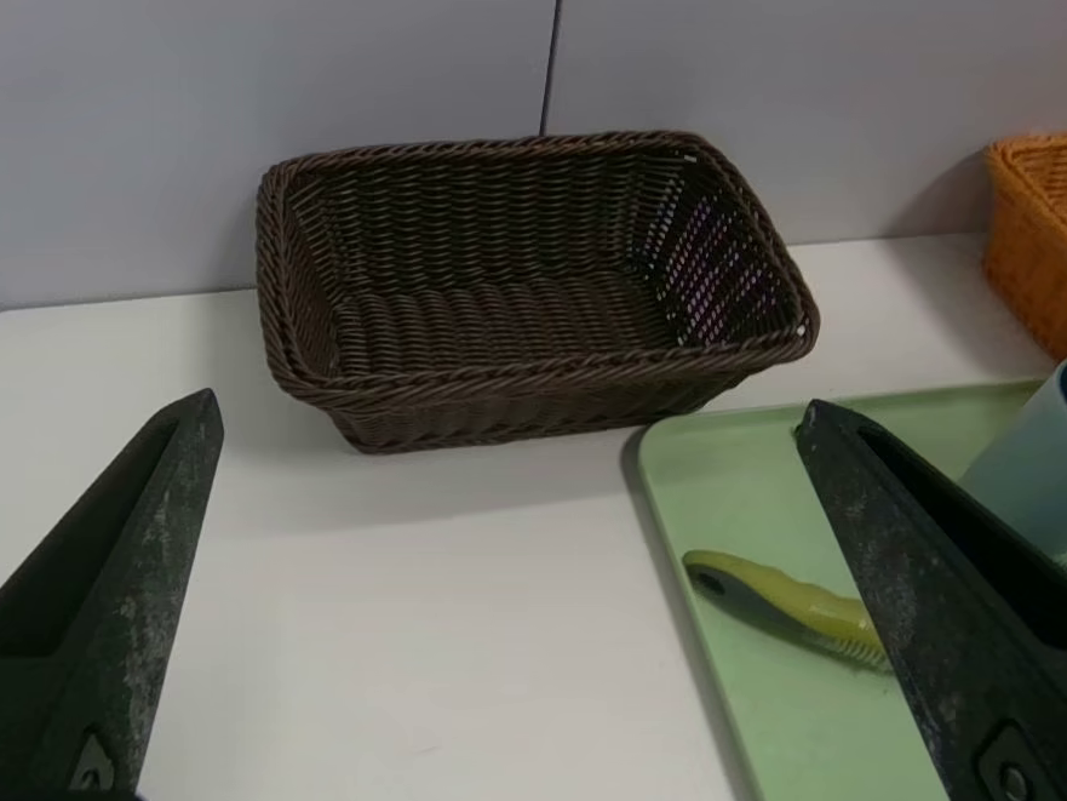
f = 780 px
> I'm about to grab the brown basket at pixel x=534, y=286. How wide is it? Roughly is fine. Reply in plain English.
I'd estimate 19 cm.
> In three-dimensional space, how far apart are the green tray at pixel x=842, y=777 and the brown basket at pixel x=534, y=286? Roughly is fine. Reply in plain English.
I'd say 35 cm.
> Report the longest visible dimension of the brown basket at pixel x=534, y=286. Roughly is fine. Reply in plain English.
30 cm.
